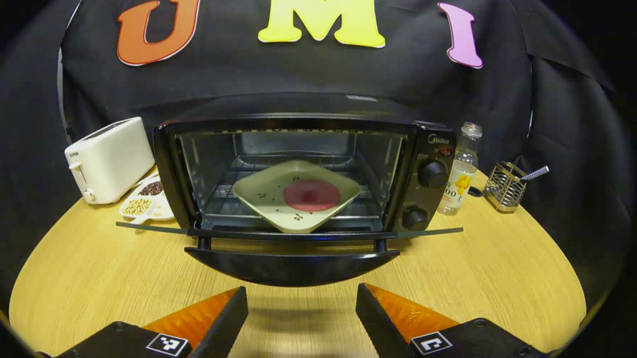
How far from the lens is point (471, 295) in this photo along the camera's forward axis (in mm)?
208

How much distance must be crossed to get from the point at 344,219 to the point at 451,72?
2.027ft

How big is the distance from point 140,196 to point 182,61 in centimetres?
39.3

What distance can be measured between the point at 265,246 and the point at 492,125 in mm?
829

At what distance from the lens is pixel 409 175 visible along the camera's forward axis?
230 millimetres

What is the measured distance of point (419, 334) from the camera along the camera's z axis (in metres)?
0.073

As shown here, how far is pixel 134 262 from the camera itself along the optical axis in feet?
0.733

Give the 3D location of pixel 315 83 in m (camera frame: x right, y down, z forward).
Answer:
(-0.003, -0.269, 0.520)

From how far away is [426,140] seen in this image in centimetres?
20.8

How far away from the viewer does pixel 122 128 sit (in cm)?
33.9

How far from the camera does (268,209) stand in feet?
0.877

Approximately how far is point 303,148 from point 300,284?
0.345 m

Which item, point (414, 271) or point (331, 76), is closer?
point (414, 271)

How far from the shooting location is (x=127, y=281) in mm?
191

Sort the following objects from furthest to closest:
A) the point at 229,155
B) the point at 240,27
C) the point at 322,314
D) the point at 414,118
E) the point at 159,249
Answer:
the point at 240,27 → the point at 229,155 → the point at 159,249 → the point at 414,118 → the point at 322,314

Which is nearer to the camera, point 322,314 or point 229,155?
point 322,314

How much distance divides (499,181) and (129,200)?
2.516 feet

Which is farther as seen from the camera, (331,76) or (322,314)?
(331,76)

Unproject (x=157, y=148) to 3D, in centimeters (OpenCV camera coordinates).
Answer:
(-16.4, -3.9, 19.1)

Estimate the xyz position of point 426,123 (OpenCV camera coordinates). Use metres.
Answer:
(0.112, -0.066, 0.212)

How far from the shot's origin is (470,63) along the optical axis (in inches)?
20.13

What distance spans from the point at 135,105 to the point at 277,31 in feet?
1.417

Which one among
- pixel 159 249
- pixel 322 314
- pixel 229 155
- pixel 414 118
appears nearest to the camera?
pixel 322 314
